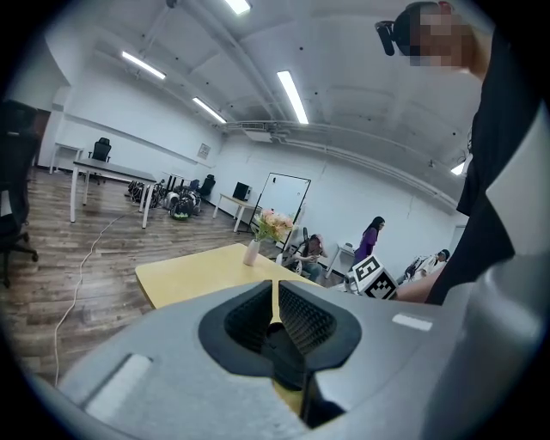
camera-to-spot at <285, 260> distance: 2.63 metres
the spot at <190, 197> distance to camera: 3.14 metres
the spot at <222, 206> depth estimate: 4.75 metres
the spot at <179, 300> depth value: 0.28 metres
the spot at <372, 143> depth from viewpoint: 2.73 metres
the spot at <216, 189> depth estimate: 4.99 metres
